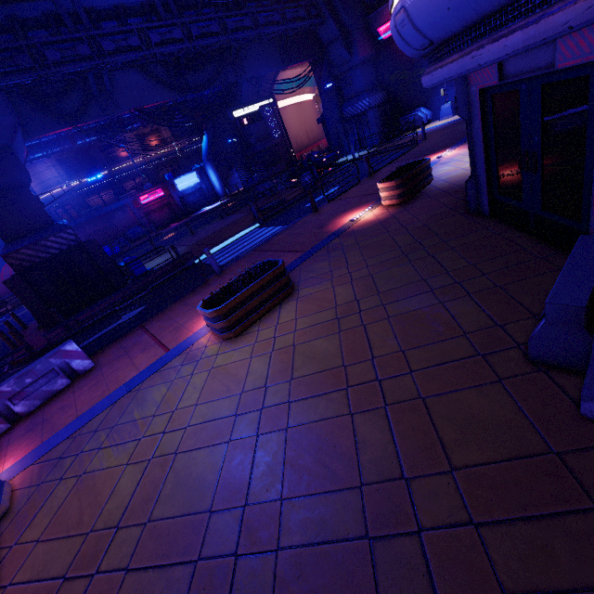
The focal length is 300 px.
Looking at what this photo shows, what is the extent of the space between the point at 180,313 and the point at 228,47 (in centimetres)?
2134

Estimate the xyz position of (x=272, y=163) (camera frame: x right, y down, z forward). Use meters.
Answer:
(-3.43, -18.55, 41.38)

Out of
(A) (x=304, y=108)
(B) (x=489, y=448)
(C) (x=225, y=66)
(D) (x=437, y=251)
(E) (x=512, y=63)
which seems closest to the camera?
(B) (x=489, y=448)

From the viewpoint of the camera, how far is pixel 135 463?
449 centimetres

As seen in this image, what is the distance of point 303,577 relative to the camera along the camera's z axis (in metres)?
2.57

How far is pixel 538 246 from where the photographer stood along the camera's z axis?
5.25 metres

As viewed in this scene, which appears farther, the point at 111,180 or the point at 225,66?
the point at 111,180

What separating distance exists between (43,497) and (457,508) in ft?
19.3

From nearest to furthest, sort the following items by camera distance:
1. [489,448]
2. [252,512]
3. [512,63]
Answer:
[489,448] → [252,512] → [512,63]

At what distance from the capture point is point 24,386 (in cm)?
732

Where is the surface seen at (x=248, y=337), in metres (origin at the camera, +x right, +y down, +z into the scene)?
(-1.05, 0.87, 6.39)

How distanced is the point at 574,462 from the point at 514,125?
5337mm

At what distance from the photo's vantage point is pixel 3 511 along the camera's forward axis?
4.52 m

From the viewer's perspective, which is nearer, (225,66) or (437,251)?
(437,251)

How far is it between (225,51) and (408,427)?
2646 centimetres

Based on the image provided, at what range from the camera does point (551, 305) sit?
116 inches

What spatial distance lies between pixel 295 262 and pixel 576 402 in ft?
23.3

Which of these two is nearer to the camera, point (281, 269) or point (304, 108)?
point (281, 269)

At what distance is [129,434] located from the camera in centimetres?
512

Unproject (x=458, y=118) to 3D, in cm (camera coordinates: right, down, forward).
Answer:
(1159, -1278, 2125)

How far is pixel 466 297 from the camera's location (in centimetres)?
483

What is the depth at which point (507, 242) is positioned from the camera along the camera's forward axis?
5715mm

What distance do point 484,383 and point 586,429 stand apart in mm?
891
